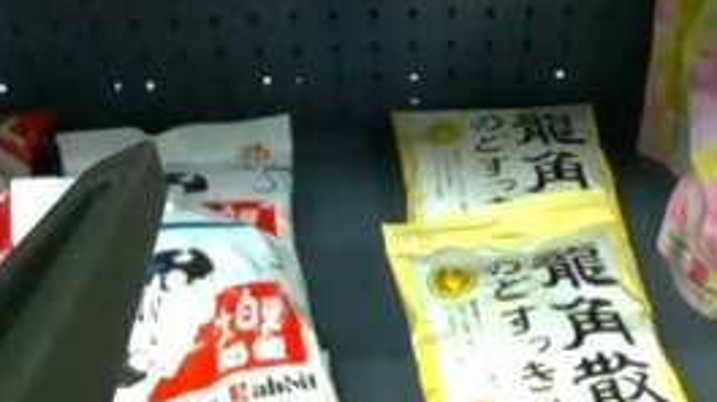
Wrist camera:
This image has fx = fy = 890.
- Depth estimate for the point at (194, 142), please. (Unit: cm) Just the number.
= 47.6
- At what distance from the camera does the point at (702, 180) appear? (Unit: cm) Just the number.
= 38.4
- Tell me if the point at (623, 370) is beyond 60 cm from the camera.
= no
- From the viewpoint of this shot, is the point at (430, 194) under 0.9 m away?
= yes
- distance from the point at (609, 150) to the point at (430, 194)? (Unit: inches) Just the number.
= 4.4
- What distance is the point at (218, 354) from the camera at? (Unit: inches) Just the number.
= 14.1
